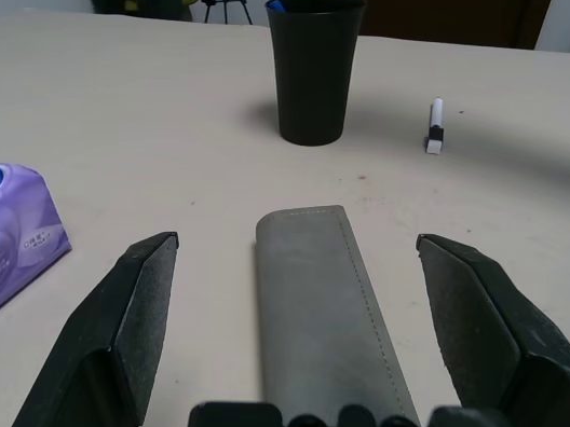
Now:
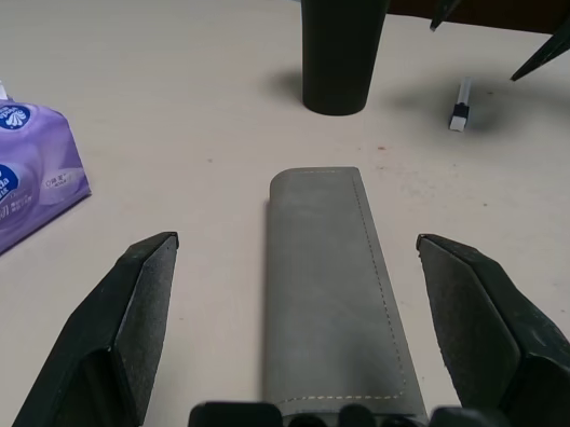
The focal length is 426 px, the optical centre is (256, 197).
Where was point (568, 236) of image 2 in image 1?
[552, 259]
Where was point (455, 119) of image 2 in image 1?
[430, 142]
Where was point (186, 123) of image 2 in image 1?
[164, 163]
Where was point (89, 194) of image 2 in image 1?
[69, 249]
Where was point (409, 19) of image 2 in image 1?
[378, 40]
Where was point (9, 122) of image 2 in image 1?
out of view
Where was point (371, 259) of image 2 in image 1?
[365, 305]
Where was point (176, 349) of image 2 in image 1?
[173, 417]
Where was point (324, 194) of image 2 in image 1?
[311, 237]
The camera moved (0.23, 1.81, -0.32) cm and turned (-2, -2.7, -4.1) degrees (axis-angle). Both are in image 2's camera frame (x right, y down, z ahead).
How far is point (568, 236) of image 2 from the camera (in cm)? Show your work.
Same point in image 1: (552, 259)
Lens distortion: small
Corrected for the turn = (552, 259) rotated by (2, 2.7, 4.1) degrees = (576, 268)
Parallax in y = 268 - 236 = 32 px
Pixels from centre = 268 - 197 = 71 px
Depth = (focal length × move down - pixels from centre × move ahead) / parallax = (426 × 1.81 - 71 × (-0.32)) / 32 = (771.06 - (-22.72)) / 32 = 793.78 / 32 = 24.8 cm
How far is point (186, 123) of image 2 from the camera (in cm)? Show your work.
Same point in image 1: (164, 163)
Lens distortion: small
Corrected for the turn = (164, 163) rotated by (2, 2.7, 4.1) degrees = (188, 143)
Parallax in y = 143 - 123 = 20 px
Pixels from centre = 143 - 197 = -54 px
Depth = (focal length × move down - pixels from centre × move ahead) / parallax = (426 × 1.81 - (-54) × (-0.32)) / 20 = (771.06 - 17.28) / 20 = 753.78 / 20 = 37.7 cm
